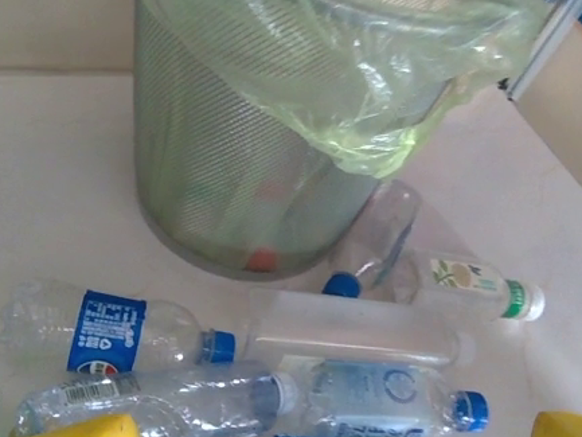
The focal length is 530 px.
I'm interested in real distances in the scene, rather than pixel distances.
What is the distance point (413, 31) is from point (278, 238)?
213mm

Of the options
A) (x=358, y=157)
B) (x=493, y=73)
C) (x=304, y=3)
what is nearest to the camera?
(x=304, y=3)

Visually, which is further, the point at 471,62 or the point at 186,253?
the point at 186,253

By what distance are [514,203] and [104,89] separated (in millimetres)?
513

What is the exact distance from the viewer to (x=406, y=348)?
0.417 m

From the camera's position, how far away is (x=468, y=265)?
19.17 inches

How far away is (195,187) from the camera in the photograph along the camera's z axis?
404 millimetres

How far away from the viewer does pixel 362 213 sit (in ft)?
1.680

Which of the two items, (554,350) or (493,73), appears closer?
(493,73)

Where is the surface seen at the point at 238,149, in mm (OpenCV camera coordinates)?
(-34, -45, 353)

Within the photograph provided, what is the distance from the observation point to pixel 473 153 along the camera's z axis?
0.718 meters

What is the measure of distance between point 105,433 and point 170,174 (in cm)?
34.7

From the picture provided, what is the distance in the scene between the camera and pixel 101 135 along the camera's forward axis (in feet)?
1.802

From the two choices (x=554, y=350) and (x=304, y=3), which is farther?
(x=554, y=350)

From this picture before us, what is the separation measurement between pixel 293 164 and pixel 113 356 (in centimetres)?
17.6

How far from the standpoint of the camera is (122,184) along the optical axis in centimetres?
51.5

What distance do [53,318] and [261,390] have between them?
0.147 metres

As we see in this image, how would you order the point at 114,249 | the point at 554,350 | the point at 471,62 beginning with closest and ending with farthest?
the point at 471,62
the point at 114,249
the point at 554,350

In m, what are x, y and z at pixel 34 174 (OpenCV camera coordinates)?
(-0.232, -0.040, 0.495)

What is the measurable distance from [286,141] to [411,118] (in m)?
0.081

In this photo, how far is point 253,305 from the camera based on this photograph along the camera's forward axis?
0.414 meters

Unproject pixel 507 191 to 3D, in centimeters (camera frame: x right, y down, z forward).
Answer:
(28.6, -3.6, 68.4)

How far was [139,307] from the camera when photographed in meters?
0.376
